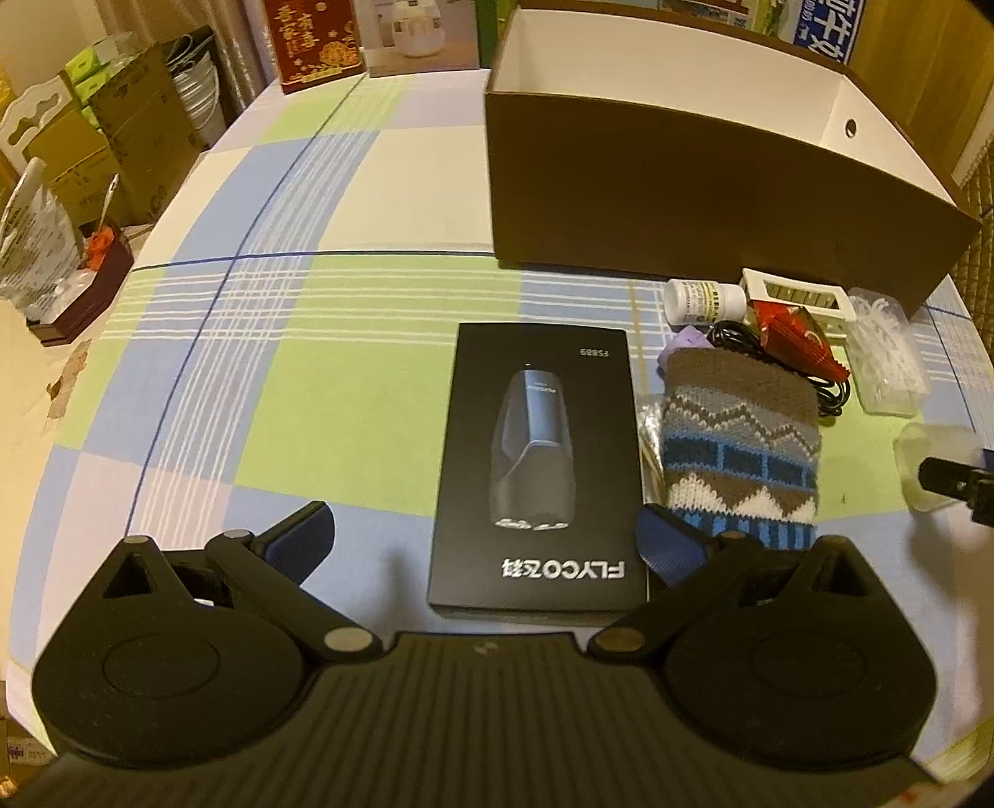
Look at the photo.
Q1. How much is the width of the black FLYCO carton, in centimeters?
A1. 7.7

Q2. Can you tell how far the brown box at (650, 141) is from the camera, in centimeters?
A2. 19.2

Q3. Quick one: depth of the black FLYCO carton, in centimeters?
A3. 17.0

